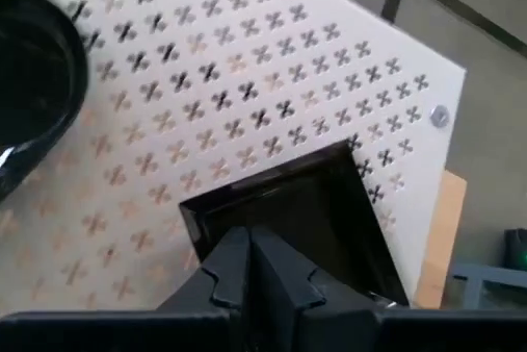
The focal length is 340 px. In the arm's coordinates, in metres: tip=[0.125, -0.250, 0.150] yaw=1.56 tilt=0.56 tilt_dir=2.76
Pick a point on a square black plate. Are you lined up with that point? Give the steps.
Square black plate: pixel (304, 199)
Spot straight below the gripper: (241, 237)
Offset right in the image: about 0.025 m
Offset up in the image: about 0.015 m
Image right, in the arm's axes = (cos(yaw), sin(yaw)) = (cos(1.56), sin(1.56)) = (0.011, 1.000)
Image up, in the arm's axes = (-sin(yaw), cos(yaw)) = (-1.000, 0.011)
Move = offset right * image right + offset up * image up = 0.025 * (0.011, 1.000) + 0.015 * (-1.000, 0.011) = (-0.015, 0.025) m
New position = tip + move = (0.125, -0.250) + (-0.015, 0.025) = (0.110, -0.225) m
Length of the move = sqrt((-0.015)^2 + 0.025^2) = 0.029 m
Lined up (within 0.02 m)? 0.029 >= 0.02, so no
